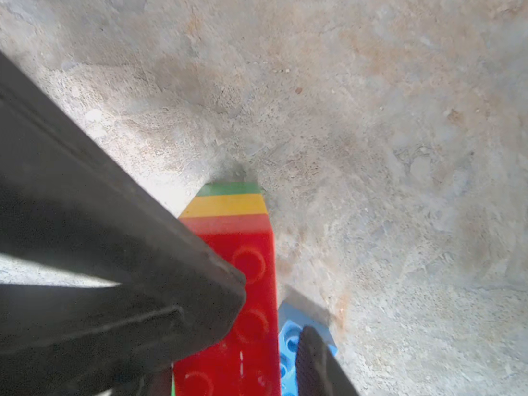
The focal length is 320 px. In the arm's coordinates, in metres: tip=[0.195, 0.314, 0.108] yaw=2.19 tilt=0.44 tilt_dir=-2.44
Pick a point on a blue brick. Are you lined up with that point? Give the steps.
Blue brick: pixel (292, 318)
Spot straight below the gripper: (235, 339)
Error right in the image ≈ 0.029 m
Error up in the image ≈ -0.037 m (measured in the arm's xy plane; from this camera angle, the point appears above the landing spot)
Image right, in the arm's axes = (cos(yaw), sin(yaw)) = (cos(2.19), sin(2.19)) = (-0.580, 0.814)
Image up, in the arm's axes = (-sin(yaw), cos(yaw)) = (-0.814, -0.580)
Move = error right × image right + error up × image up = 0.029 × (-0.580, 0.814) + (-0.037) × (-0.814, -0.580) = (0.013, 0.045) m
Target = tip + move = (0.195, 0.314) + (0.013, 0.045) = (0.208, 0.359) m
Length of the move = √(0.013² + 0.045²) = 0.047 m
Lined up (within 0.02 m)? 0.047 ≥ 0.02, so no
